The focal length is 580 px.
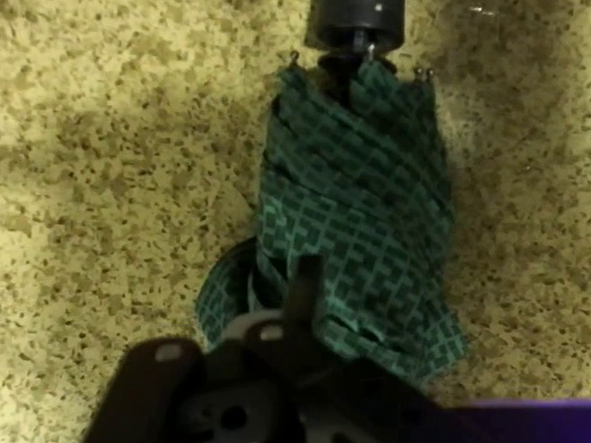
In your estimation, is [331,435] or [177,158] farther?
[177,158]

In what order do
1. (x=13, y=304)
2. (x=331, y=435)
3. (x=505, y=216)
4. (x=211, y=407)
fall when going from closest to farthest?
1. (x=331, y=435)
2. (x=211, y=407)
3. (x=505, y=216)
4. (x=13, y=304)

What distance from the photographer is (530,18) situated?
0.753ft

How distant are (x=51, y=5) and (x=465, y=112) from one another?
17.3cm

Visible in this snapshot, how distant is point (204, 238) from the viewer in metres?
0.25

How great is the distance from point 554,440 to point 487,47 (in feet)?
0.61

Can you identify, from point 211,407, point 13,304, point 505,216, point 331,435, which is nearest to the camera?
point 331,435

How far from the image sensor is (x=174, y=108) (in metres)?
0.24

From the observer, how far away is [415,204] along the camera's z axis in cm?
18.9

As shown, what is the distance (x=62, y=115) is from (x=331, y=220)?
5.14 inches

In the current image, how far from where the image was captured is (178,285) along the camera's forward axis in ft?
0.81

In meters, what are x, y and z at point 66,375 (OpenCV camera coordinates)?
(-0.093, 0.063, 0.254)

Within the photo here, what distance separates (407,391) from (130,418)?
4.3 centimetres

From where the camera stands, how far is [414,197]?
18.9cm

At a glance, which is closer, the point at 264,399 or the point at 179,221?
the point at 264,399

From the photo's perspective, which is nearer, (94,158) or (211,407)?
(211,407)

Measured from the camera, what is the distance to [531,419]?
89 mm

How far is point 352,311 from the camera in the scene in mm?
181

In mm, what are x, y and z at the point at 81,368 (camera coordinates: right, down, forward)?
(-86, 60, 253)

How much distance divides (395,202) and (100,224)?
0.13 meters

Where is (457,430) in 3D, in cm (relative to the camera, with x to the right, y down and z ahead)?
(2.2, 2.9, 7.8)

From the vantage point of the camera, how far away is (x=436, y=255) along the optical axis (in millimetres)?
206

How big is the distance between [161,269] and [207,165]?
0.05 meters
